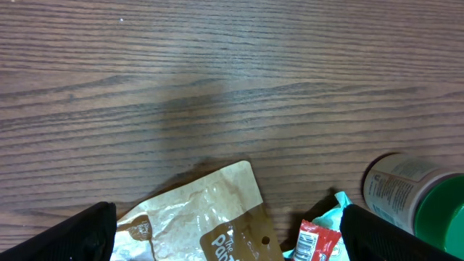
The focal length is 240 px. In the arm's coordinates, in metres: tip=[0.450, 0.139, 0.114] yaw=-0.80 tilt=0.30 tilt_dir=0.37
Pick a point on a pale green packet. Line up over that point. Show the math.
Pale green packet: at (329, 221)
Spot straight below the gripper: (214, 147)
Error right in the image ≈ 0.097 m
Error up in the image ≈ -0.061 m
Image right, in the arm's axes = (cos(yaw), sin(yaw)) = (cos(-0.80), sin(-0.80)) = (0.697, -0.717)
Image up, in the arm's axes = (-sin(yaw), cos(yaw)) = (0.717, 0.697)
Move = error right · image right + error up · image up = 0.097 · (0.697, -0.717) + (-0.061) · (0.717, 0.697) = (0.024, -0.112) m
New position = tip + move = (0.450, 0.139) + (0.024, -0.112) = (0.474, 0.027) m
Distance to move = √(0.024² + (-0.112)²) = 0.115 m
Already lined up (within 0.02 m)? 0.115 ≥ 0.02, so no
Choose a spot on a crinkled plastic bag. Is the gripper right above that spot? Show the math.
Crinkled plastic bag: at (204, 222)
Spot straight below the gripper: (214, 147)
Error right in the image ≈ -0.010 m
Error up in the image ≈ -0.058 m
Image right, in the arm's axes = (cos(yaw), sin(yaw)) = (cos(-0.80), sin(-0.80)) = (0.697, -0.717)
Image up, in the arm's axes = (-sin(yaw), cos(yaw)) = (0.717, 0.697)
Move = error right · image right + error up · image up = -0.010 · (0.697, -0.717) + (-0.058) · (0.717, 0.697) = (-0.049, -0.033) m
New position = tip + move = (0.450, 0.139) + (-0.049, -0.033) = (0.401, 0.106) m
Distance to move = √((-0.049)² + (-0.033)²) = 0.059 m
Lined up (within 0.02 m)? 0.059 ≥ 0.02, so no
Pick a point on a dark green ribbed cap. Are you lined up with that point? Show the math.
Dark green ribbed cap: at (438, 220)
Spot straight below the gripper: (214, 147)
Error right in the image ≈ 0.142 m
Error up in the image ≈ -0.033 m
Image right, in the arm's axes = (cos(yaw), sin(yaw)) = (cos(-0.80), sin(-0.80)) = (0.697, -0.717)
Image up, in the arm's axes = (-sin(yaw), cos(yaw)) = (0.717, 0.697)
Move = error right · image right + error up · image up = 0.142 · (0.697, -0.717) + (-0.033) · (0.717, 0.697) = (0.075, -0.125) m
New position = tip + move = (0.450, 0.139) + (0.075, -0.125) = (0.525, 0.014) m
Distance to move = √(0.075² + (-0.125)²) = 0.146 m
Lined up (within 0.02 m)? 0.146 ≥ 0.02, so no
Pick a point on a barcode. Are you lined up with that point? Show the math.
Barcode: at (307, 243)
Spot straight below the gripper: (214, 147)
Error right in the image ≈ 0.077 m
Error up in the image ≈ -0.079 m
Image right, in the arm's axes = (cos(yaw), sin(yaw)) = (cos(-0.80), sin(-0.80)) = (0.697, -0.717)
Image up, in the arm's axes = (-sin(yaw), cos(yaw)) = (0.717, 0.697)
Move = error right · image right + error up · image up = 0.077 · (0.697, -0.717) + (-0.079) · (0.717, 0.697) = (-0.003, -0.110) m
New position = tip + move = (0.450, 0.139) + (-0.003, -0.110) = (0.447, 0.029) m
Distance to move = √((-0.003)² + (-0.110)²) = 0.110 m
Lined up (within 0.02 m)? 0.110 ≥ 0.02, so no
